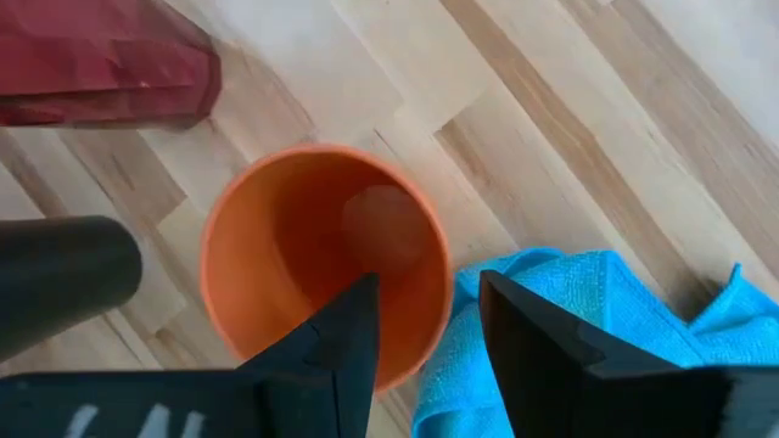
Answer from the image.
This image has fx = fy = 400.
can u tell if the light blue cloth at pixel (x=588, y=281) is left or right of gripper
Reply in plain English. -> Right, that's it.
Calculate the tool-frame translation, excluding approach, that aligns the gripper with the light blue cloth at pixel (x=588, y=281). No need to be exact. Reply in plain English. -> Shift 8 cm right and 4 cm down.
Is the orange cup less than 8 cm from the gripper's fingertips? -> No.
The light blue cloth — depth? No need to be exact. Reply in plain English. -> Approximately 18 cm.
